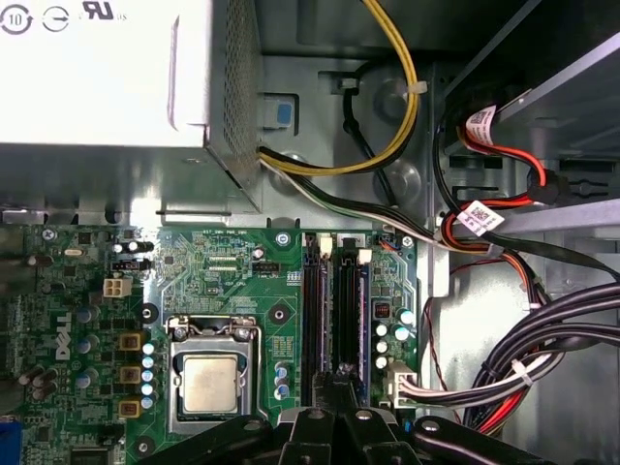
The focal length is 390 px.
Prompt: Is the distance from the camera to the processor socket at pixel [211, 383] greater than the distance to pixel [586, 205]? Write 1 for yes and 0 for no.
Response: 1

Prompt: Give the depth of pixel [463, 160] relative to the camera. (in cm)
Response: 23.5 cm

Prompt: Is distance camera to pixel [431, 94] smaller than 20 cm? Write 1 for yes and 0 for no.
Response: 0

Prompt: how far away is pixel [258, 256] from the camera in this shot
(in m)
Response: 0.212 m

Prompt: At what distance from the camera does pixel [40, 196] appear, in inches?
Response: 6.5 in

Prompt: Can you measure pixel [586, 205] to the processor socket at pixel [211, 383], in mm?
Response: 191 mm

